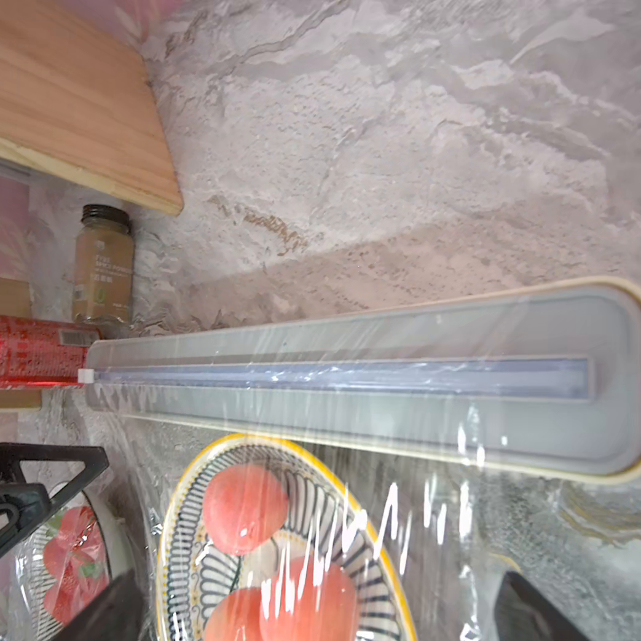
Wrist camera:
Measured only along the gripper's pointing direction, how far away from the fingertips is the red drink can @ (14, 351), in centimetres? About 27.9cm along the axis.
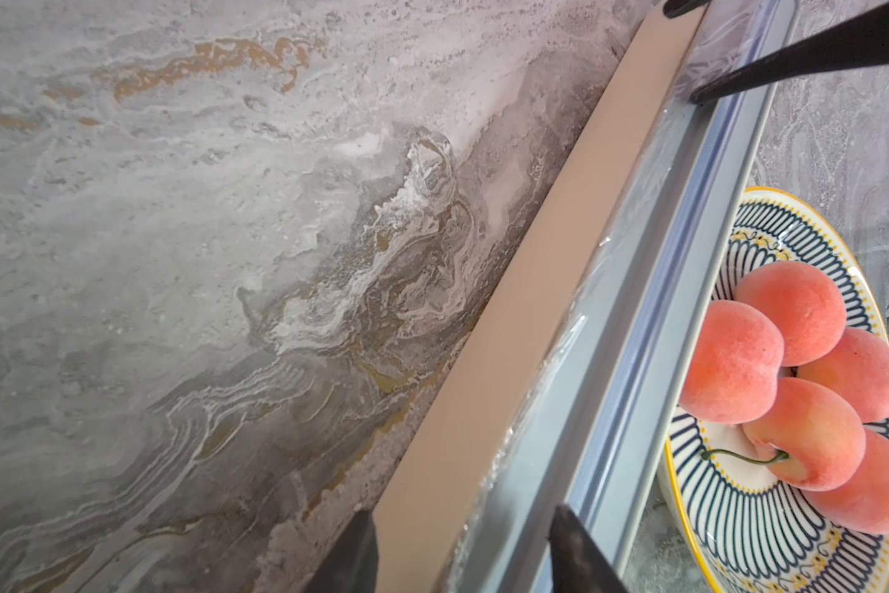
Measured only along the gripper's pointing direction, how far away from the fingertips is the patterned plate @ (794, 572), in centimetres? About 6.8cm along the axis.
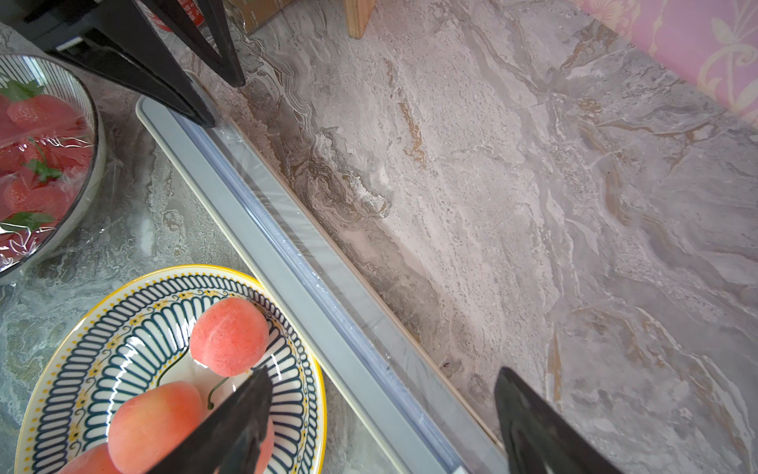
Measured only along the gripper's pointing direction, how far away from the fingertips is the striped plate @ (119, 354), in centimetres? About 8.4cm along the axis.
